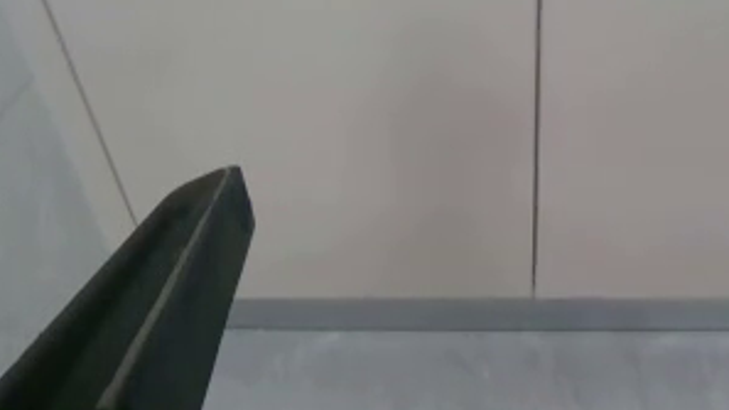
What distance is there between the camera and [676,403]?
0.885 metres

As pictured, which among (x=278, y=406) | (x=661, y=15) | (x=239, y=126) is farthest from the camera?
(x=278, y=406)

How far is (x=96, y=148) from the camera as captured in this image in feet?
2.653

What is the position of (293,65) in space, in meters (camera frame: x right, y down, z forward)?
(-0.059, -0.123, 0.718)

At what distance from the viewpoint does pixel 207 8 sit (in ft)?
2.274

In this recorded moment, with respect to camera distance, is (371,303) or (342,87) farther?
(371,303)

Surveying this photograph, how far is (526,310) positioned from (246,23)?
1.631 feet

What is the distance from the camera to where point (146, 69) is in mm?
743

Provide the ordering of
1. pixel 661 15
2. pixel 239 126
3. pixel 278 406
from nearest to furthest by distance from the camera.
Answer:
1. pixel 661 15
2. pixel 239 126
3. pixel 278 406

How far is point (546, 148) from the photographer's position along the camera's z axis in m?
0.743

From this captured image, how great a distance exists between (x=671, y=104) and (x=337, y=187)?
33.0 centimetres

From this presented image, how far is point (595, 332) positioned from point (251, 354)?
1.436 ft

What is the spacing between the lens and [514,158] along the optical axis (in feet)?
2.475

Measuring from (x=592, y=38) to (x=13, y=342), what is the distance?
1.821ft

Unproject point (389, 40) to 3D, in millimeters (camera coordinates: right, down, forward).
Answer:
(23, -141, 688)

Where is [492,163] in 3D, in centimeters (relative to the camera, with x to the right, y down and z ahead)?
(12.4, -4.1, 76.2)

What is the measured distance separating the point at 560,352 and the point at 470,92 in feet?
1.349

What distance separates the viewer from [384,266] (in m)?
0.874

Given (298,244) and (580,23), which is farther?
(298,244)

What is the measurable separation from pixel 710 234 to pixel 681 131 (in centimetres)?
14.3

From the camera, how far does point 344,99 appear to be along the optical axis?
2.410ft

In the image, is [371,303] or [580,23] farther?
[371,303]

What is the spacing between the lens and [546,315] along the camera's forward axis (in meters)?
0.979
